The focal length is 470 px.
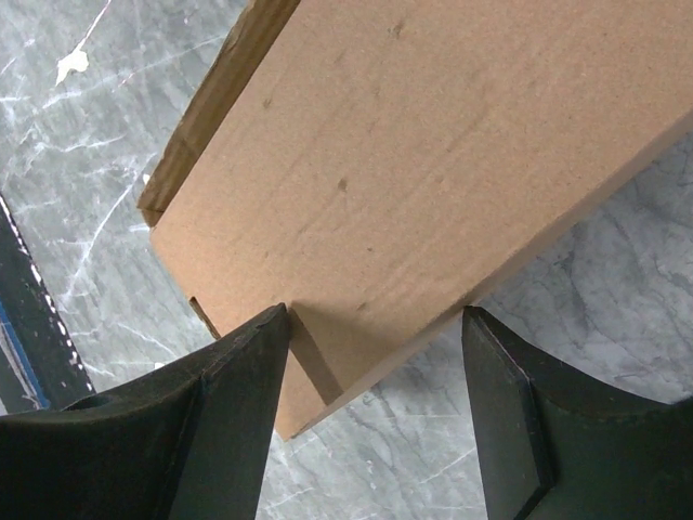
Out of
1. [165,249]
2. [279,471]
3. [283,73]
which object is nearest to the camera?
[283,73]

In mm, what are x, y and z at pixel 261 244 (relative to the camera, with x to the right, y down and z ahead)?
(-26, -5, 153)

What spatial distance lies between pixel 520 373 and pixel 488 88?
6.4cm

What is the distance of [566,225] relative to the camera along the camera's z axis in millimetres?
113

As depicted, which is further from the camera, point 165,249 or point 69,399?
point 69,399

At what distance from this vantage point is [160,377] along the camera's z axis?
92mm

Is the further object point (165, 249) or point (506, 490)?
point (165, 249)

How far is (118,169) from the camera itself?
0.879 feet

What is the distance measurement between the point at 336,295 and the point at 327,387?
0.031 meters

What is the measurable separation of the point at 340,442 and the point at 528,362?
0.483 ft

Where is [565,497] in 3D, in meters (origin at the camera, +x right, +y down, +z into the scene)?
(0.029, 0.032, 0.060)

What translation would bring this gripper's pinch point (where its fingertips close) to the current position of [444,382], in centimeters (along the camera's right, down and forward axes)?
(2.9, 3.1, 3.4)

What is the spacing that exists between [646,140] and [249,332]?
99 mm

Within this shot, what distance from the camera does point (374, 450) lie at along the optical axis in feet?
0.682

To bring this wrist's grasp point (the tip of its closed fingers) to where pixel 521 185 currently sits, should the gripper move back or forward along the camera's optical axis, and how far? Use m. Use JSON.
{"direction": "back", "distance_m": 0.044}

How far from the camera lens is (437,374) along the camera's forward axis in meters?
0.184

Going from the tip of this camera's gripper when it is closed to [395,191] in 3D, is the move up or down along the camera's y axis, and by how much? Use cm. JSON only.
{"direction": "up", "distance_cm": 3.6}

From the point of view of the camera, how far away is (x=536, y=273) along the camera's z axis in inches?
6.17

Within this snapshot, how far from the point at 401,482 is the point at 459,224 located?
13.8 cm

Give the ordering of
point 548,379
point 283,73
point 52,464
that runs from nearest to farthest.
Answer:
1. point 52,464
2. point 548,379
3. point 283,73

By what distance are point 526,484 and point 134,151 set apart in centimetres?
24.9

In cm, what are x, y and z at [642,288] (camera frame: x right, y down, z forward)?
(9.4, 0.9, 13.9)

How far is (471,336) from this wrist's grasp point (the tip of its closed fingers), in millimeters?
34

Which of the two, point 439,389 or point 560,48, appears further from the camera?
point 439,389

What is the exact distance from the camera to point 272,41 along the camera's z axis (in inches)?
5.56

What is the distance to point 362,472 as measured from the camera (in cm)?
21.4

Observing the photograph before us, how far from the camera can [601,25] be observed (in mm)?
91
